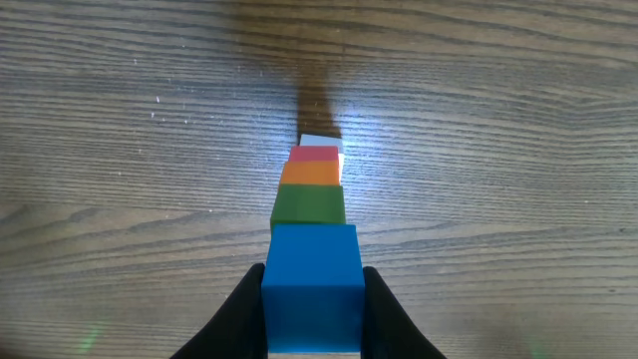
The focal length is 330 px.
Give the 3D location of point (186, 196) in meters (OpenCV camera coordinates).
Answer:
(-0.090, 0.010, 0.225)

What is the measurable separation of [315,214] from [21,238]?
260mm

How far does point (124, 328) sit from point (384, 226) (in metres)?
0.246

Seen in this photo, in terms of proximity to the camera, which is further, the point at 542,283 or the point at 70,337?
the point at 70,337

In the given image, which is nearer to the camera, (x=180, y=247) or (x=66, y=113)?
(x=66, y=113)

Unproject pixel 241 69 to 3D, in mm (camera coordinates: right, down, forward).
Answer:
(-43, -65, 187)

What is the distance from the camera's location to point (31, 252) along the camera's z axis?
24.9 centimetres

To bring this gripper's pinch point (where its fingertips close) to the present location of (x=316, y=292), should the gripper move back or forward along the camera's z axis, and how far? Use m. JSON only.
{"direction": "back", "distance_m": 0.021}

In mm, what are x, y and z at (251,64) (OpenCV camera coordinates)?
(-38, -68, 185)

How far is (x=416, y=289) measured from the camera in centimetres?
26.1

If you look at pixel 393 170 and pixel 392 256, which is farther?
pixel 392 256

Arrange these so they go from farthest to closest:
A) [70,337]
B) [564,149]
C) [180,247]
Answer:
[70,337], [180,247], [564,149]

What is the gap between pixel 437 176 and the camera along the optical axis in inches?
8.47

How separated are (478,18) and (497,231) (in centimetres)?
14.4

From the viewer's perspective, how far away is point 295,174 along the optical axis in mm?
136

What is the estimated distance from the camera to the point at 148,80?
19.0 centimetres

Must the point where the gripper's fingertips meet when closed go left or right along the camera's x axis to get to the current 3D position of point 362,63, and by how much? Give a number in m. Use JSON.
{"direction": "right", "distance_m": 0.025}

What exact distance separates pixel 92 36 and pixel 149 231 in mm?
131

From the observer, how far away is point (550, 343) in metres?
0.289

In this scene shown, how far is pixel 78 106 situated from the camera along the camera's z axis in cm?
19.7

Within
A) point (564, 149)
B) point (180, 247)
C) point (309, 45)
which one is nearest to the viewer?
point (309, 45)

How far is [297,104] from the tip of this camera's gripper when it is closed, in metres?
0.124

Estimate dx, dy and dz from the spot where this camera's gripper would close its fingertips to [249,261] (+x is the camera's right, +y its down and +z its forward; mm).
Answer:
(-52, 30, 150)

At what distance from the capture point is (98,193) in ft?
0.737

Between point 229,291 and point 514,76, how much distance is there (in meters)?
0.250

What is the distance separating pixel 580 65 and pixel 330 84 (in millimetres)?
142

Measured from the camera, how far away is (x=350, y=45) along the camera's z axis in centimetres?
18.0
